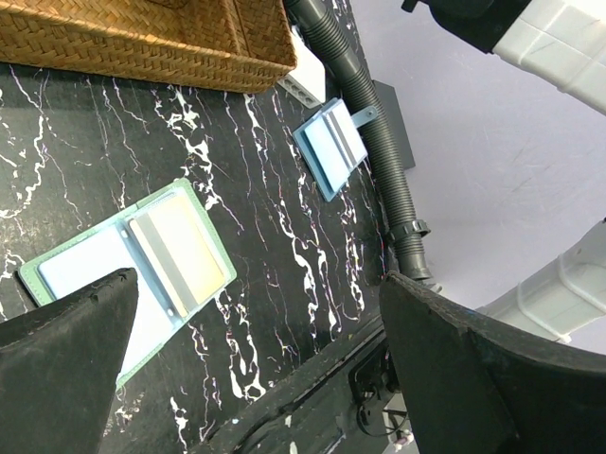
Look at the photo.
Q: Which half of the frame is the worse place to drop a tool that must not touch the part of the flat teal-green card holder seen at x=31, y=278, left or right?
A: left
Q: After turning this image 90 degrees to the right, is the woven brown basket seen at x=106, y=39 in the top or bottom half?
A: top
